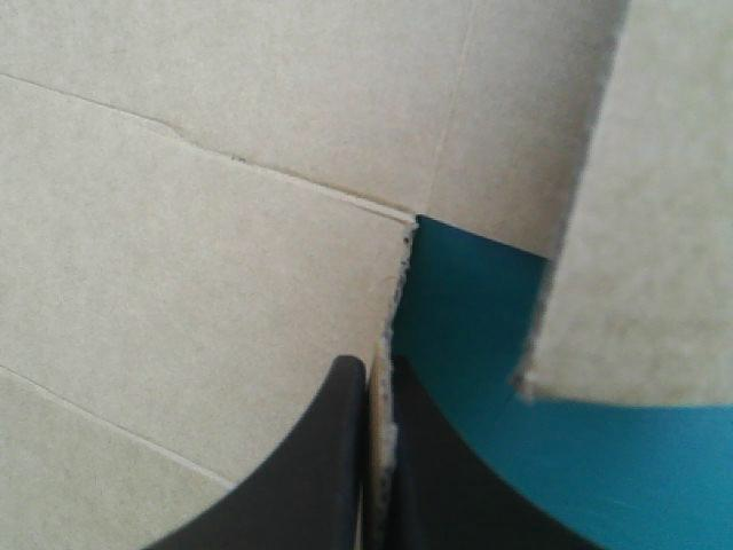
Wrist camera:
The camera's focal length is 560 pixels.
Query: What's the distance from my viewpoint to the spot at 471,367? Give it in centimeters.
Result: 15.1cm.
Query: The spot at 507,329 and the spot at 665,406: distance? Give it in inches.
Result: 1.6in.
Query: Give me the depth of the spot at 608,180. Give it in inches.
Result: 5.0in.
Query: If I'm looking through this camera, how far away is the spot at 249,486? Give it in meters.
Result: 0.073m.
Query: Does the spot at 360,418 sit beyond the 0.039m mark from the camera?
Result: Yes.
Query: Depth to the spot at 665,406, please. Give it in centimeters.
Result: 13.5cm.
